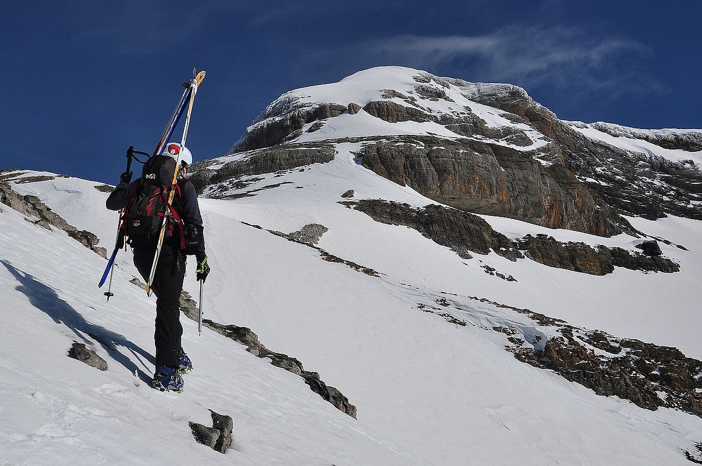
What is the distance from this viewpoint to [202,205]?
30.0 m

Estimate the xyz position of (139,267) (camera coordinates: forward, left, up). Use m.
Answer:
(4.42, 2.02, -0.33)

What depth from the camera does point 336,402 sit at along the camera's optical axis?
23.6 feet

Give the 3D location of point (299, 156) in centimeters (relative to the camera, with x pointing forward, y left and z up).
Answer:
(5741, 639, 953)

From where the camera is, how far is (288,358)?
27.8 feet

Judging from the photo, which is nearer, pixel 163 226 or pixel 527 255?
pixel 163 226

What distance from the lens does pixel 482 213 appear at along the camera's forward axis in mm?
61969

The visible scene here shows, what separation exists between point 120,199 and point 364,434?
4.07 meters

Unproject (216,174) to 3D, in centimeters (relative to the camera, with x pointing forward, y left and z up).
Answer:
(5797, 1688, 729)

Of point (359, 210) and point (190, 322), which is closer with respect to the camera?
point (190, 322)

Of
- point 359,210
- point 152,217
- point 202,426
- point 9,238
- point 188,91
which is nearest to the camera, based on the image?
point 202,426

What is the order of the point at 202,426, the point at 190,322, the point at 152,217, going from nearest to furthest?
the point at 202,426 < the point at 152,217 < the point at 190,322

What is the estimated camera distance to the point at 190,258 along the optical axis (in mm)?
16547

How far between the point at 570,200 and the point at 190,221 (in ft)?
239

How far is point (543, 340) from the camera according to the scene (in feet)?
52.1

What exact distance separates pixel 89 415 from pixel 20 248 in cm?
553

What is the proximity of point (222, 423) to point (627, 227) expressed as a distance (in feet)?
281

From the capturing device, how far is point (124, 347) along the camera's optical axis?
491cm

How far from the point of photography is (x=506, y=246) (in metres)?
41.0

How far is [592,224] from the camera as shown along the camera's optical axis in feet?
230

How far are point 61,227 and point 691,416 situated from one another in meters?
17.7

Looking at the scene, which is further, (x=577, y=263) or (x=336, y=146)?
(x=336, y=146)

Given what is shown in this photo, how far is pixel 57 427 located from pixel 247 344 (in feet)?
20.9
